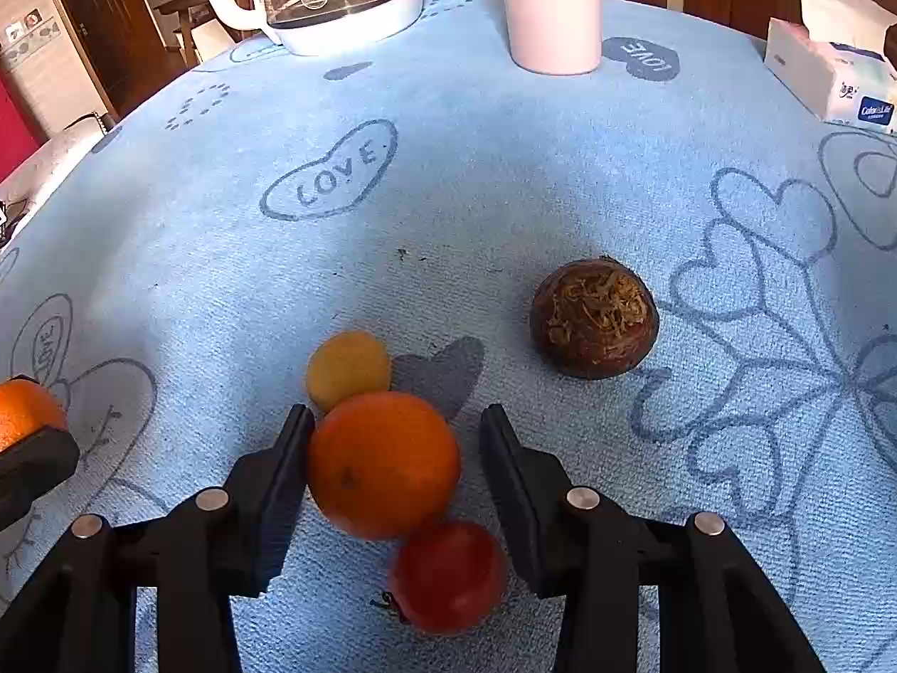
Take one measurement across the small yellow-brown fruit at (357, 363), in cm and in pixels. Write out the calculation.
Physical span ≈ 2.6 cm
Endpoints: (306, 382), (388, 352)
Apparent span = √((388 - 306)² + (382 - 352)²) = 87 px
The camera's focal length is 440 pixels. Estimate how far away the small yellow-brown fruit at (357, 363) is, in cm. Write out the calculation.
Distance = focal length · physical span / apparent span = 440 · 2.6 / 87 = 13.1 cm
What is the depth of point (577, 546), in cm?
6.7
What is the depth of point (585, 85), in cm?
22.2
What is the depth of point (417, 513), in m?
0.094
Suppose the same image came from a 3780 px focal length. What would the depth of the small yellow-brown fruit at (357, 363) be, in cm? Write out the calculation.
Distance = focal length · physical span / apparent span = 3780 · 2.6 / 87 = 113.0 cm
